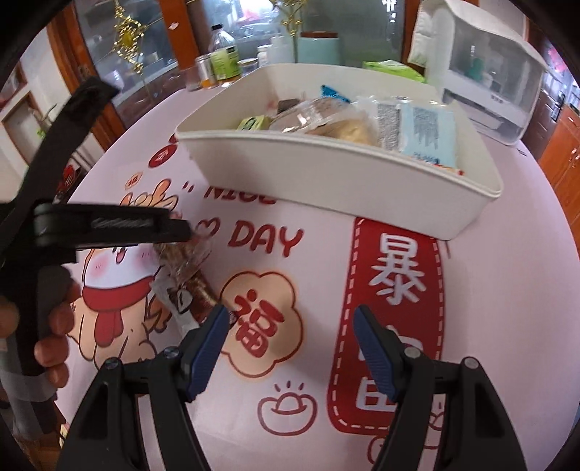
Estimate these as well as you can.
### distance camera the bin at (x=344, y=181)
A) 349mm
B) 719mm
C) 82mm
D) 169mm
D) 169mm

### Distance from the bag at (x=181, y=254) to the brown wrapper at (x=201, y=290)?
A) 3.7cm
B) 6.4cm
A) 3.7cm

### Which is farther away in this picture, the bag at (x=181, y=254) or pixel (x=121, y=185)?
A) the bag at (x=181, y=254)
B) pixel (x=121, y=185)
B) pixel (x=121, y=185)

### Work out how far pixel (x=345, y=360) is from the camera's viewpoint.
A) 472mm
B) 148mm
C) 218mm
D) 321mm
B) 148mm

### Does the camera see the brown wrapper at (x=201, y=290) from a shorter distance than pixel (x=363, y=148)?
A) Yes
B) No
B) No

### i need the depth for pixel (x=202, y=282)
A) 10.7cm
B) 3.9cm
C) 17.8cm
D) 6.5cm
C) 17.8cm

